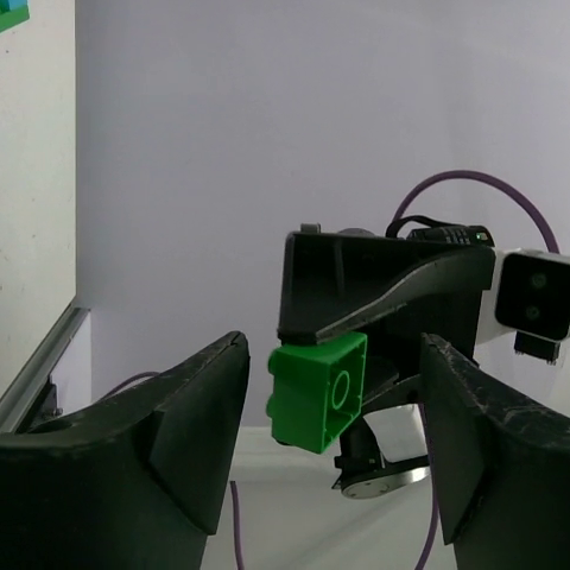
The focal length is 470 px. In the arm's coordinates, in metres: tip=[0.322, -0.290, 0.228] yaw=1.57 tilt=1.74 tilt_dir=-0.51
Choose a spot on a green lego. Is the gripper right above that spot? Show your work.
Green lego: at (315, 403)
Going straight down, the gripper lands at: (327, 341)
Gap right in the picture ≈ 0.000 m
Gap up in the picture ≈ 0.019 m (measured parallel to the ground, though from here the point appears below the landing spot)
Picture right, in the arm's axes = (cos(yaw), sin(yaw)) = (cos(1.57), sin(1.57)) = (0.001, 1.000)
Picture up, in the arm's axes = (-sin(yaw), cos(yaw)) = (-1.000, 0.001)
Move = gap right * picture right + gap up * picture up = 0.000 * (0.001, 1.000) + 0.019 * (-1.000, 0.001) = (-0.019, 0.000) m
Goal = tip + move = (0.322, -0.290) + (-0.019, 0.000) = (0.303, -0.290) m
Length of the move = sqrt((-0.019)^2 + 0.000^2) = 0.019 m
Lined up (within 0.02 m)? 0.019 < 0.02, so yes
